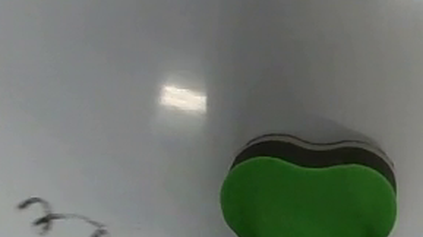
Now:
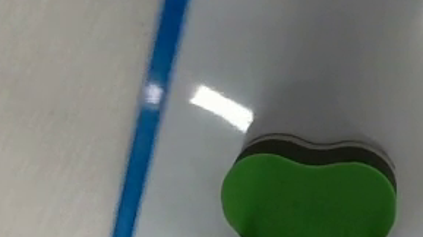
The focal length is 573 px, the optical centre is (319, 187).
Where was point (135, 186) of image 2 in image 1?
moved
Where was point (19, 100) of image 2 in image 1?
out of view
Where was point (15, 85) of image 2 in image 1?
out of view
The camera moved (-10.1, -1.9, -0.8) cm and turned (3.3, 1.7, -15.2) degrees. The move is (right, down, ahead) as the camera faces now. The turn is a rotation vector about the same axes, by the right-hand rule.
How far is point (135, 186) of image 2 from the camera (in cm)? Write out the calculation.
Match in image 1: it moved, so can't triangulate
Depth ≈ 15.4 cm
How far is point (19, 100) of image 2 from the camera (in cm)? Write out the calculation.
Match in image 1: out of view, so can't triangulate
Depth ≈ 14.5 cm
